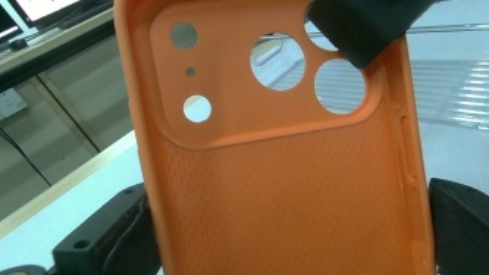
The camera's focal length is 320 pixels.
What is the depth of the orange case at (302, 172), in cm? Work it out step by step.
Real size ≈ 6.7 cm
Opposite edges: (148, 194), (420, 156)
Size in the image = √((420 - 148)² + (194 - 156)²) = 275 px
Depth = focal length · real size / size in the image = 320 · 6.7 / 275 = 7.8 cm
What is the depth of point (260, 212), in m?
0.081
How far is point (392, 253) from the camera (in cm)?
8.7
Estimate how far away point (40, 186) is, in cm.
128.4
